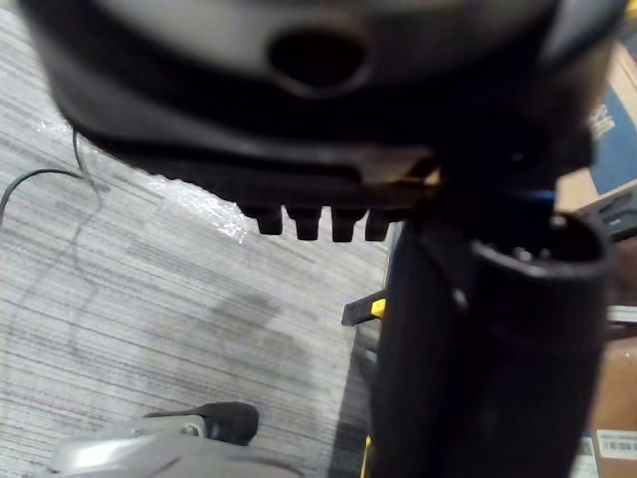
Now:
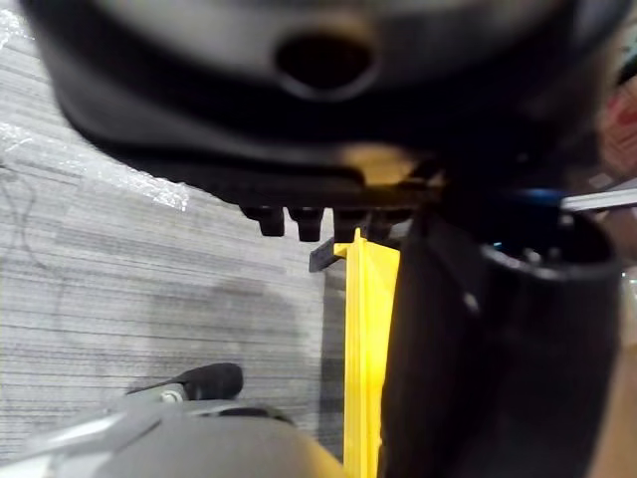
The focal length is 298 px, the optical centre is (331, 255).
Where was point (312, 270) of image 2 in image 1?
[344, 323]
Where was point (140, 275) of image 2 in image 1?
[189, 296]
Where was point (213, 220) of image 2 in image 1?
[263, 256]
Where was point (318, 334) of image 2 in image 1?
[340, 393]
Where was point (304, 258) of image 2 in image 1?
[339, 309]
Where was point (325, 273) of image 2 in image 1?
[357, 329]
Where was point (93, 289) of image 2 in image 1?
[145, 301]
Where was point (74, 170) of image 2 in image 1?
[158, 191]
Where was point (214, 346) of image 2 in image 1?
[238, 382]
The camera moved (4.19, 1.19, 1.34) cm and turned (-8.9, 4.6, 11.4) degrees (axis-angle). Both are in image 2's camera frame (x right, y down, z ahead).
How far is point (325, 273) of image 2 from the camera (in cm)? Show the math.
Match in image 1: (357, 329)
Lens distortion: small
Corrected for the turn = (357, 329) rotated by (8.9, -4.6, -11.4) degrees = (342, 277)
Parallax in x = 342 - 325 = 17 px
Pixels from centre = 342 - 331 = 11 px
Depth = (focal length × move right - pixels from centre × move ahead) / parallax = (298 × 4.19 - 11 × 1.34) / 17 = (1248.62 - 14.74) / 17 = 1233.88 / 17 = 72.6 cm
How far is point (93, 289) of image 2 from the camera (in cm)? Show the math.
Match in image 1: (145, 301)
Lens distortion: small
Corrected for the turn = (145, 301) rotated by (8.9, -4.6, -11.4) degrees = (124, 295)
Parallax in x = 124 - 93 = 31 px
Pixels from centre = 124 - 331 = -207 px
Depth = (focal length × move right - pixels from centre × move ahead) / parallax = (298 × 4.19 - (-207) × 1.34) / 31 = (1248.62 - (-277.38)) / 31 = 1526 / 31 = 49.2 cm
